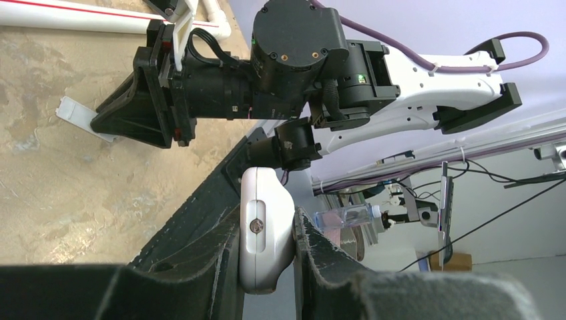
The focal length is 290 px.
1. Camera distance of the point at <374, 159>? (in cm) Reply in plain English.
Looks like 84.5 cm.
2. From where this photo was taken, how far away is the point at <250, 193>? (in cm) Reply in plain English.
11.8 cm from the camera.
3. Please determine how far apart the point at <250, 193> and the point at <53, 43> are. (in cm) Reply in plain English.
29.2 cm
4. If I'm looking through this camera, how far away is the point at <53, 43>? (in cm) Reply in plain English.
Roughly 27.4 cm.
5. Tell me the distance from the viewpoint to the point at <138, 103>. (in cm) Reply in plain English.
It's about 25.7 cm away.
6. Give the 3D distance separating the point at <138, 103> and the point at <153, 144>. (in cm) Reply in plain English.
About 4.8 cm, straight-line.
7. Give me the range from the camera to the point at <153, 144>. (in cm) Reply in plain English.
About 29.0 cm from the camera.
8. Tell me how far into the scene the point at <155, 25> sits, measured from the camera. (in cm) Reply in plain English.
Close to 24.2 cm.
